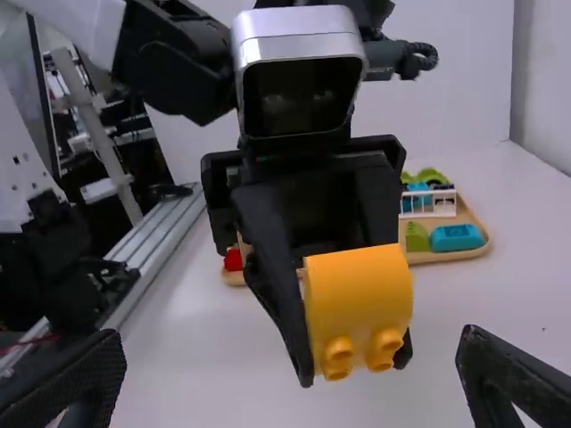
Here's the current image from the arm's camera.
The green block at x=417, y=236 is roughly 0.033 meters across.
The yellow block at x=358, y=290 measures 0.035 meters across.
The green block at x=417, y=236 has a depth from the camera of 0.471 meters.
